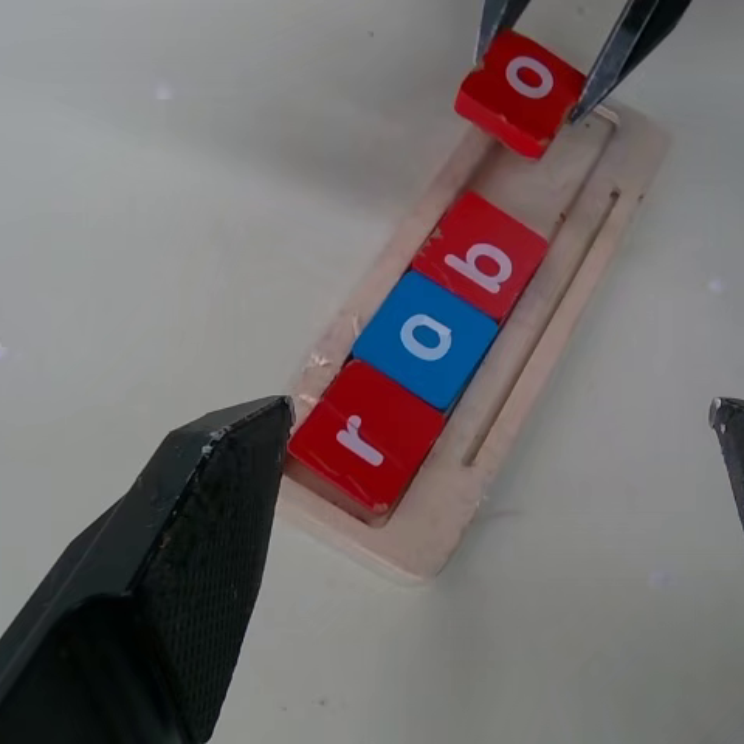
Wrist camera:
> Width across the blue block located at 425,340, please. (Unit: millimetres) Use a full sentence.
Edge to edge, the blue block located at 425,340 spans 31 millimetres.
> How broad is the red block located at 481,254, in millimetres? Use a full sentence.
The red block located at 481,254 has a width of 31 millimetres.
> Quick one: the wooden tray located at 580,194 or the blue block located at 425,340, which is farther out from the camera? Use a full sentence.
Checking the blue block located at 425,340 against the wooden tray located at 580,194, the farther from the camera turns out to be the wooden tray.
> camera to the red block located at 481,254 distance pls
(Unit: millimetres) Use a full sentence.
The estimated depth of the red block located at 481,254 from the camera is 178 millimetres.
